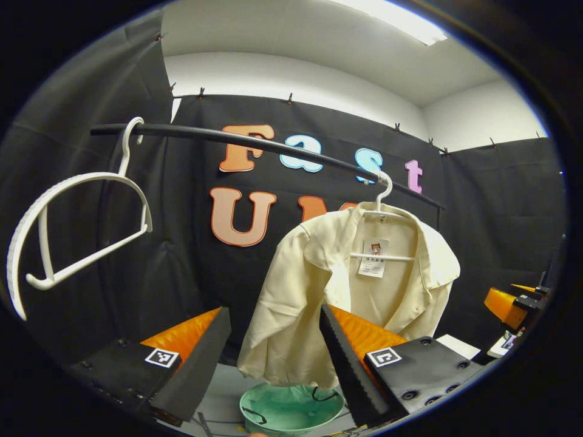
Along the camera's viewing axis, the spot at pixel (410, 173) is 0.953 metres out.
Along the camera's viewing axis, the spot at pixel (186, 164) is 0.887 metres out.
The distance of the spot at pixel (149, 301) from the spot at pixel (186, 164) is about 0.810 metres.
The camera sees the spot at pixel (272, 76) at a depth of 1.076 metres.
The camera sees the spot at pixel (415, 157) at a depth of 0.973 metres.
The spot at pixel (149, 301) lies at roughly 0.629 metres from the camera.
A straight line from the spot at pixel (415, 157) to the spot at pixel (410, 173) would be 0.153 metres long.
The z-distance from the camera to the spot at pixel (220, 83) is 0.981 metres.
